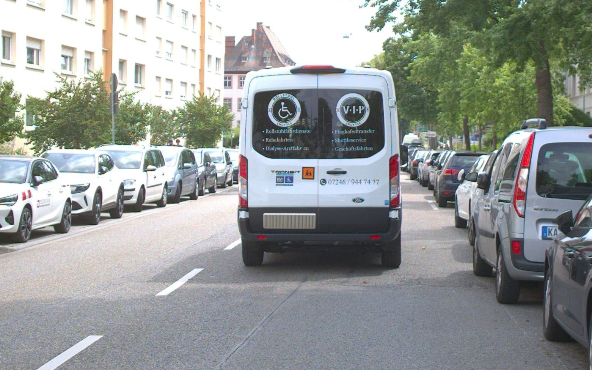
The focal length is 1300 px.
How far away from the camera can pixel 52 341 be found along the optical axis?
10.1 m

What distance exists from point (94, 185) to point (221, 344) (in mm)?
17369

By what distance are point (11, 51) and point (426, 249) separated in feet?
123

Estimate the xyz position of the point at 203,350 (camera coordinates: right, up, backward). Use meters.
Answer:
(-0.66, -1.18, -9.38)

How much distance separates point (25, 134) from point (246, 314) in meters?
36.2

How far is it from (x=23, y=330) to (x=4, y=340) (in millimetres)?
593

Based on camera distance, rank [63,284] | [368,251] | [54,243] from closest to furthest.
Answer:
[63,284] < [368,251] < [54,243]

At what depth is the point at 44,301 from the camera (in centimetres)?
1267

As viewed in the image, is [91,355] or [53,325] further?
[53,325]

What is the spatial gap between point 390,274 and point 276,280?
62.0 inches

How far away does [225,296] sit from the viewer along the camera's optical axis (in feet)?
42.8

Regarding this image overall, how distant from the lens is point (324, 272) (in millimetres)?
15414

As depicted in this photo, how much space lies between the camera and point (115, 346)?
972 centimetres

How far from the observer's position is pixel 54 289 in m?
14.0

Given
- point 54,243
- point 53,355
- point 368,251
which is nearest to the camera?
point 53,355

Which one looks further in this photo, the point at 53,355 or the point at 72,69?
the point at 72,69

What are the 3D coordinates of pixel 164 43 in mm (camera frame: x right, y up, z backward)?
(-8015, 8563, -78819)

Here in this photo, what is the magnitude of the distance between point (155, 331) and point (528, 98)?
5294 cm

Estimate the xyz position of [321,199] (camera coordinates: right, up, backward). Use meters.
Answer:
(0.29, -0.16, -14.97)

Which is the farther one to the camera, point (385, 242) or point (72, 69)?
point (72, 69)

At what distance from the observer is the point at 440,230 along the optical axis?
23.8m

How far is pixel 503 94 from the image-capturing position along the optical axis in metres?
73.6

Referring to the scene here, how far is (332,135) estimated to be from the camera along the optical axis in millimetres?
14914
